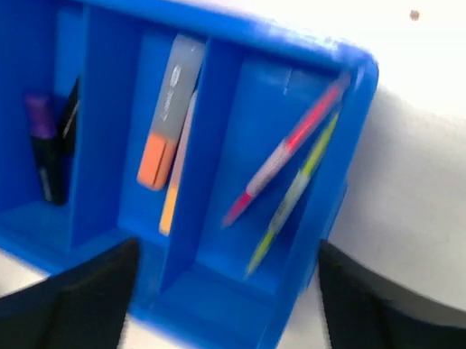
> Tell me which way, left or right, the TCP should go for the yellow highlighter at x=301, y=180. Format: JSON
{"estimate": "right"}
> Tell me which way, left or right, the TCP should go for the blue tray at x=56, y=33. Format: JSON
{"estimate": "left"}
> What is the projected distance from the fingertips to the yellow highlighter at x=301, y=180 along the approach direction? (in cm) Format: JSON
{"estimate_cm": 9.2}
